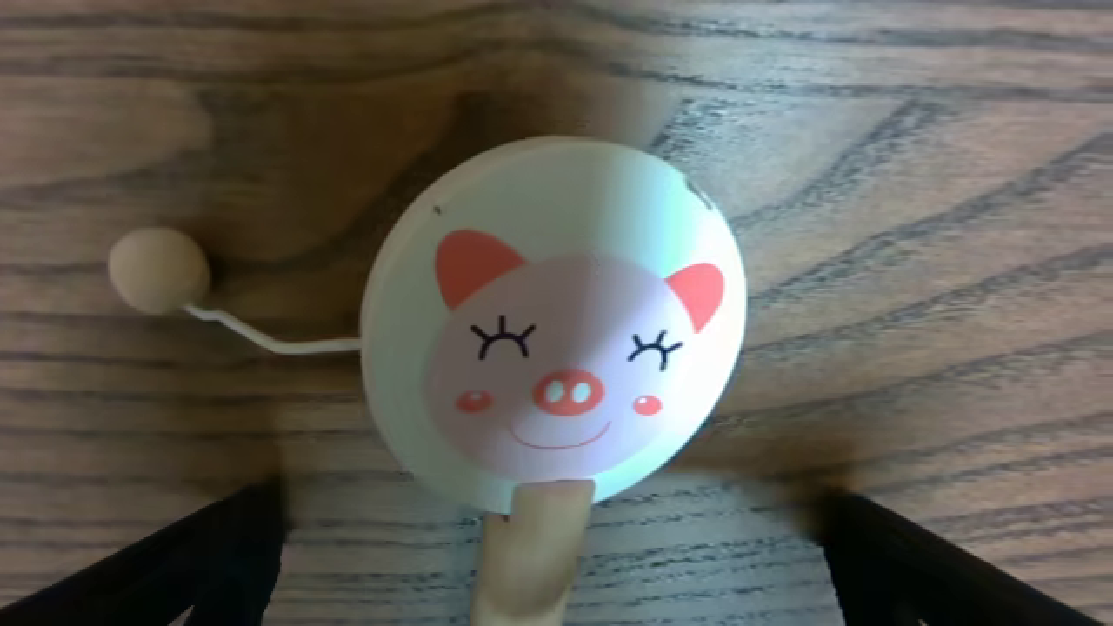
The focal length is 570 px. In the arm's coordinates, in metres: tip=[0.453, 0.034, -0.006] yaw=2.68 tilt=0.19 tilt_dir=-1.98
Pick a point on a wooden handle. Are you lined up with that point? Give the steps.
Wooden handle: at (527, 566)
Where the gripper would land: (552, 514)
Error right in the picture: about -0.003 m
Error up in the picture: about 0.002 m
Picture right, in the arm's axes = (cos(yaw), sin(yaw)) = (cos(2.68), sin(2.68)) = (-0.895, 0.445)
Picture up, in the arm's axes = (-sin(yaw), cos(yaw)) = (-0.445, -0.895)
Move = error right * picture right + error up * picture up = -0.003 * (-0.895, 0.445) + 0.002 * (-0.445, -0.895) = (0.002, -0.003) m
New position = tip + move = (0.453, 0.034) + (0.002, -0.003) = (0.455, 0.031) m
Length of the move = sqrt(0.002^2 + (-0.003)^2) = 0.004 m
Lined up (within 0.02 m)? 0.004 < 0.02, so yes
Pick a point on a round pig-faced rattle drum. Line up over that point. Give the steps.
Round pig-faced rattle drum: at (557, 322)
Where the gripper would land: (552, 514)
Error right in the picture: about 0.000 m
Error up in the picture: about 0.038 m
Picture right, in the arm's axes = (cos(yaw), sin(yaw)) = (cos(2.68), sin(2.68)) = (-0.895, 0.445)
Picture up, in the arm's axes = (-sin(yaw), cos(yaw)) = (-0.445, -0.895)
Move = error right * picture right + error up * picture up = 0.000 * (-0.895, 0.445) + 0.038 * (-0.445, -0.895) = (-0.017, -0.034) m
New position = tip + move = (0.453, 0.034) + (-0.017, -0.034) = (0.436, 0.000) m
Length of the move = sqrt((-0.017)^2 + (-0.034)^2) = 0.038 m
Lined up before moving (within 0.02 m)? 0.038 >= 0.02, so no
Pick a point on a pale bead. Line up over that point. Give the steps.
Pale bead: at (157, 272)
Where the gripper would land: (552, 514)
Error right in the picture: about -0.058 m
Error up in the picture: about 0.040 m
Picture right, in the arm's axes = (cos(yaw), sin(yaw)) = (cos(2.68), sin(2.68)) = (-0.895, 0.445)
Picture up, in the arm's axes = (-sin(yaw), cos(yaw)) = (-0.445, -0.895)
Move = error right * picture right + error up * picture up = -0.058 * (-0.895, 0.445) + 0.040 * (-0.445, -0.895) = (0.034, -0.062) m
New position = tip + move = (0.453, 0.034) + (0.034, -0.062) = (0.487, -0.028) m
Length of the move = sqrt(0.034^2 + (-0.062)^2) = 0.071 m
Lined up before moving (within 0.02 m)? 0.071 >= 0.02, so no
